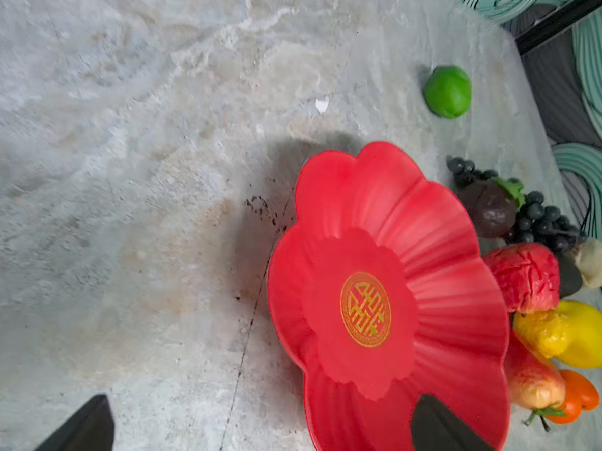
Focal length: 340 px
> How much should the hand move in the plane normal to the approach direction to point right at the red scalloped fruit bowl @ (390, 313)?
right: 12.0 centimetres and down: 13.1 centimetres
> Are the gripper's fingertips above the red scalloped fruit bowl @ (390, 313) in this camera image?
no
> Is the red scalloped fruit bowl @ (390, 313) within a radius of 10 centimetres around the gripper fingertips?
no
